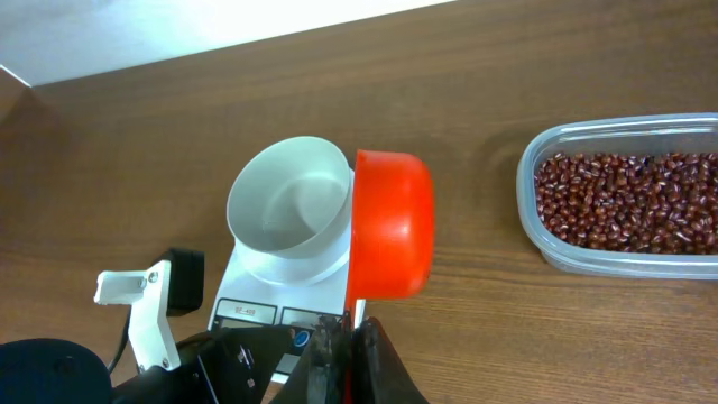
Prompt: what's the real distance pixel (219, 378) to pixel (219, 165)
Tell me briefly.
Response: It comes to 32.8 centimetres.

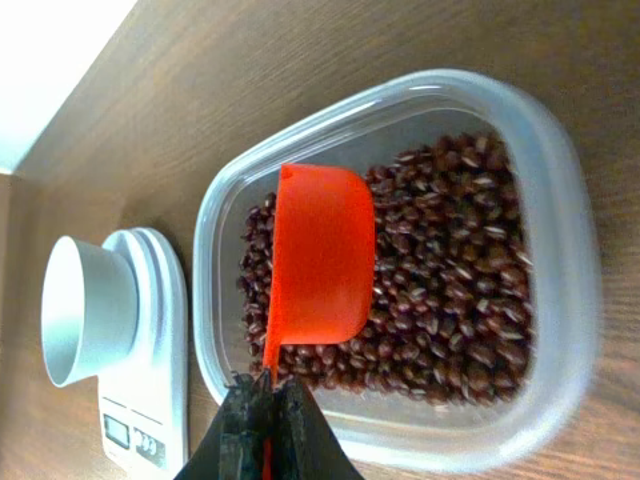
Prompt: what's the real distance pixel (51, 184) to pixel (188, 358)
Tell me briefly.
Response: It comes to 55.4 centimetres.

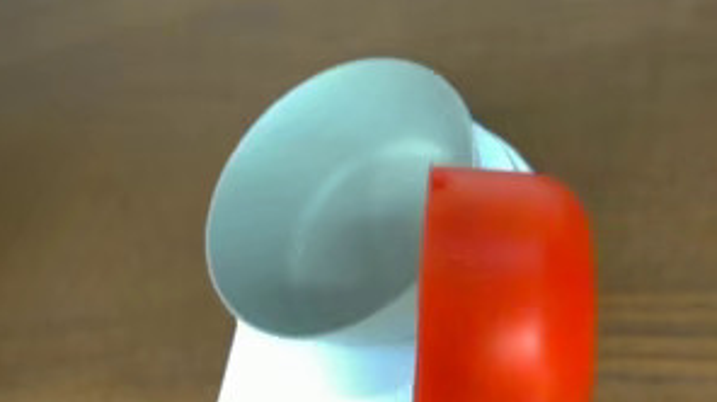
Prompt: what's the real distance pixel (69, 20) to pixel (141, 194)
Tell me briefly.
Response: It comes to 22.2 centimetres.

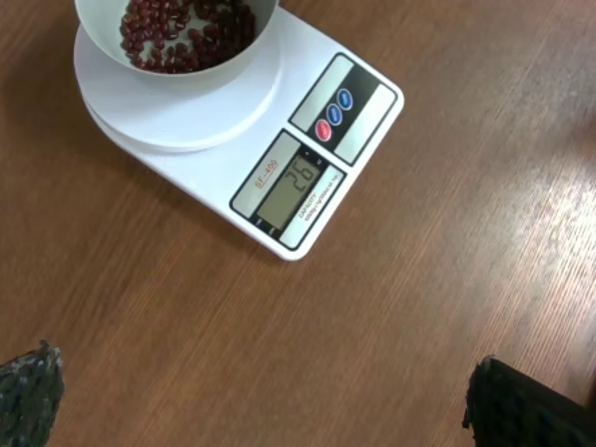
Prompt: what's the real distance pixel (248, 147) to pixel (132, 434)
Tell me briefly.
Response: It comes to 20.4 centimetres.

